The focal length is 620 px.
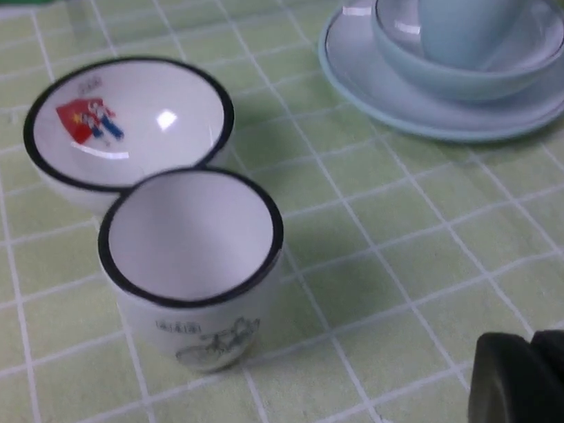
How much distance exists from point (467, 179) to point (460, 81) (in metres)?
0.06

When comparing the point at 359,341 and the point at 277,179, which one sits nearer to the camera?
the point at 359,341

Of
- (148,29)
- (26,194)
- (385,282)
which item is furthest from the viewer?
(148,29)

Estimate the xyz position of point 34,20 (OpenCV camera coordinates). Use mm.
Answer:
(-189, -146, 481)

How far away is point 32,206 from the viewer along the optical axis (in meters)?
0.36

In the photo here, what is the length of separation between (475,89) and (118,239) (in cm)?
25.0

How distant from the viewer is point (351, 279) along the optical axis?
0.33 metres

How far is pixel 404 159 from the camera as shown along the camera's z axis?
1.276ft

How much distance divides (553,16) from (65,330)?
36.8 centimetres

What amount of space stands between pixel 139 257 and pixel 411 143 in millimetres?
208

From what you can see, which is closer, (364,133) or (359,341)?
(359,341)

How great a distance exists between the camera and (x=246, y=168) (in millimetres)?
383

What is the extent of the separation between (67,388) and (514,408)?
0.24 metres

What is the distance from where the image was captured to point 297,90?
1.415 feet

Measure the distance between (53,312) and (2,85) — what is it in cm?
19.6

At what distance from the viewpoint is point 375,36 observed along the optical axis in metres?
0.41

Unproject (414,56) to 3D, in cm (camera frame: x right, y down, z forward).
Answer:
(8.4, -9.8, 39.7)

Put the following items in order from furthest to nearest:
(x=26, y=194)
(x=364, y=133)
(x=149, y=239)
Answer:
(x=364, y=133)
(x=26, y=194)
(x=149, y=239)

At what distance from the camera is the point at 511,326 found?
1.025ft

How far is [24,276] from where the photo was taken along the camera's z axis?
1.080 feet

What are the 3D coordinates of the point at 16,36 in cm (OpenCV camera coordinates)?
(-19.7, -13.0, 46.8)

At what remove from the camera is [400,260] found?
339 mm

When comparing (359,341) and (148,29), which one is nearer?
(359,341)
